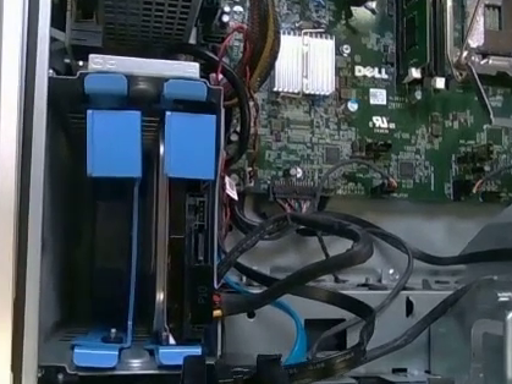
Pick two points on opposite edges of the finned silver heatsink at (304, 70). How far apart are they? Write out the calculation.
True span ≈ 4.5 cm
Edge pixels: (304, 31), (304, 93)
Apparent span = 93 - 31 = 62 px
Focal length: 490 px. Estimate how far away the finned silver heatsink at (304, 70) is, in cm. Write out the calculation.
Distance from the camera = focal length × true span / apparent span = 490 × 4.5 / 62 = 35.6 cm
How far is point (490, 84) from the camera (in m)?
0.369
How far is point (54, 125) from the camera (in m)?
0.189
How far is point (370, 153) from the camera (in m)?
0.348
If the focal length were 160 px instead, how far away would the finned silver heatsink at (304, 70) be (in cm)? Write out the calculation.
Distance from the camera = focal length × true span / apparent span = 160 × 4.5 / 62 = 11.6 cm
